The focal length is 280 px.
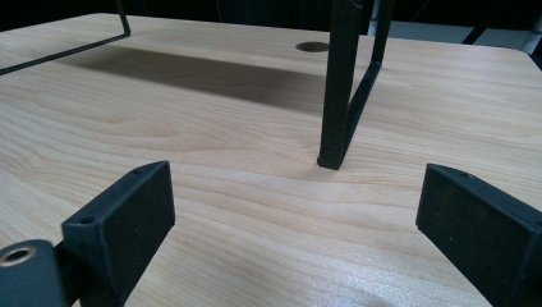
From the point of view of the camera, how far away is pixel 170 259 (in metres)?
0.149

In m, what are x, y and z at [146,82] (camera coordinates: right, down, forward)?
(-0.154, -0.088, 0.344)

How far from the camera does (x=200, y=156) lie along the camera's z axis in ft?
0.732

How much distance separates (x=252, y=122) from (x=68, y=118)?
18.3 centimetres

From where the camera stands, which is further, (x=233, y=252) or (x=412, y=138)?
(x=412, y=138)

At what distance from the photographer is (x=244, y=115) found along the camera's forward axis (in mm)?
276

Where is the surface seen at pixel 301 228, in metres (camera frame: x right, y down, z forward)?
(0.018, 0.045, 0.166)

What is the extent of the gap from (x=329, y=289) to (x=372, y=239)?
4.1cm

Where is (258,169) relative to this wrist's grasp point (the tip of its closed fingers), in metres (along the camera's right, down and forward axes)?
(-0.018, 0.006, 0.098)

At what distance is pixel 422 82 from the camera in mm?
341

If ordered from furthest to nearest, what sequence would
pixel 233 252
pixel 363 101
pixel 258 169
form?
pixel 363 101 → pixel 258 169 → pixel 233 252

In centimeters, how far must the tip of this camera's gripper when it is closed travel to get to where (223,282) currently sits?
7.2

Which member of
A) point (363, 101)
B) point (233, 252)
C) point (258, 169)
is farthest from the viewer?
point (363, 101)

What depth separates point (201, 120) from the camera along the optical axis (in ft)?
0.883

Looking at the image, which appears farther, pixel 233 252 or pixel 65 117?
pixel 65 117

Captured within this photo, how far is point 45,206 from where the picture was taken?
0.585 ft

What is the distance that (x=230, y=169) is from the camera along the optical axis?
0.690 feet

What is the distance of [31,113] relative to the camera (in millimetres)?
282

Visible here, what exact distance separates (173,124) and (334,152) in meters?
0.154

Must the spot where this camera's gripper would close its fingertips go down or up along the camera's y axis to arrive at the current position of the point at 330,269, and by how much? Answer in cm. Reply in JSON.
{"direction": "down", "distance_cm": 5.4}

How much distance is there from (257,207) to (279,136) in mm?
86

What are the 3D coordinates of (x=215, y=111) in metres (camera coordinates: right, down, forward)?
(-0.056, -0.042, 0.283)

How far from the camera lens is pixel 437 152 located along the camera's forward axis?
0.225 m

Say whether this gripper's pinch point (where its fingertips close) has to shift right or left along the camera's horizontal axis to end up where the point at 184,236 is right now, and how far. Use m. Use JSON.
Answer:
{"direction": "left", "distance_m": 0.059}

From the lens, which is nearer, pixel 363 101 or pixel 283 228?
pixel 283 228

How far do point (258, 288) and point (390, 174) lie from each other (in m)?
0.126

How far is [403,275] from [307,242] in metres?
0.051
